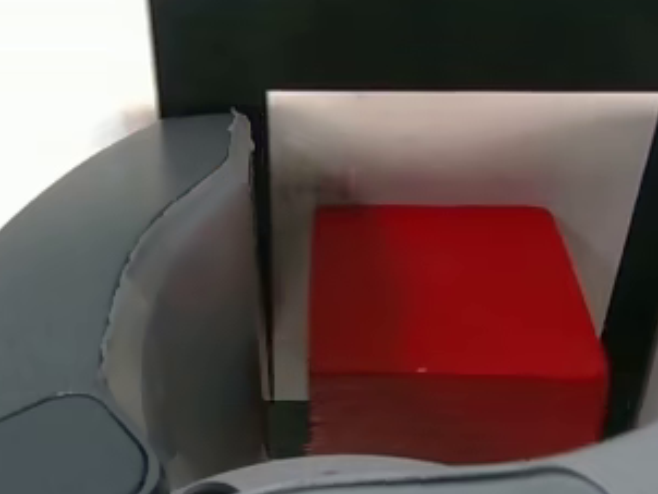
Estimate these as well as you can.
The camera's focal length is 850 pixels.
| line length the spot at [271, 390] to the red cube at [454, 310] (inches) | 2.4 |
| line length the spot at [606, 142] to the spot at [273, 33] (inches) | 2.2 |
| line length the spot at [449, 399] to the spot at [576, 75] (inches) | 2.1 |
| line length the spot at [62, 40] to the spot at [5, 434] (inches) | 3.0 |
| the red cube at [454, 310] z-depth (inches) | 5.0 |
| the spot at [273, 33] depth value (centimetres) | 12.9 |
